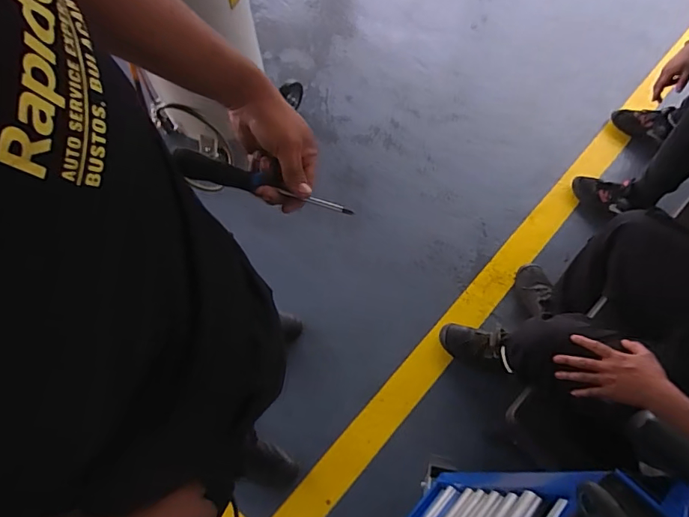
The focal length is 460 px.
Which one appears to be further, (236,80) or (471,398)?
(471,398)

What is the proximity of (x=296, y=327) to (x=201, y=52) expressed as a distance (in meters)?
1.05

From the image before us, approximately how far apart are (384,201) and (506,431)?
870 mm

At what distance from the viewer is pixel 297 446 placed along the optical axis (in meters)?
1.39

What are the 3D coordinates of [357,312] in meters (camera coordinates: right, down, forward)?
(0.044, 0.181, 1.531)

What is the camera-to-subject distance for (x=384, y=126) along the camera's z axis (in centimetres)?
185.0

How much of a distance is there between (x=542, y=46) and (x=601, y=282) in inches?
57.08

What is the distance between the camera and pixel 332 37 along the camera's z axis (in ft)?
6.86

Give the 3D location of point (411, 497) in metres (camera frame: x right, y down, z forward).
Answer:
(0.198, 0.705, 1.353)

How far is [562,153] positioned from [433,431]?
116.9 cm

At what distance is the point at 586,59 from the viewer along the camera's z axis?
6.799 ft

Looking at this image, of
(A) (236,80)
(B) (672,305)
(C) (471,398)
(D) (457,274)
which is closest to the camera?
(A) (236,80)

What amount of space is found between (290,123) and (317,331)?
108.5 centimetres

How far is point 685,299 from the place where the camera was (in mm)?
1017

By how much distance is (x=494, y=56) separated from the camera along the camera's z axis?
2.07m

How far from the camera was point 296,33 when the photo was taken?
6.596ft

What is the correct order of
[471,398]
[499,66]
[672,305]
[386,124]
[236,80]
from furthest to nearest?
[499,66] > [386,124] > [471,398] > [672,305] > [236,80]

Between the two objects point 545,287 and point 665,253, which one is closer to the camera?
point 665,253

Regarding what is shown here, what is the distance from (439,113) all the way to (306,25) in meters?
0.78

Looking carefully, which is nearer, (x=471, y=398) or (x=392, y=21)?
(x=471, y=398)

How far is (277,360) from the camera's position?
2.097ft

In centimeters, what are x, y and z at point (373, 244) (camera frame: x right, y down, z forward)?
(10.3, -5.0, 164.1)

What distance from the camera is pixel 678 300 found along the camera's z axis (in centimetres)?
102.4
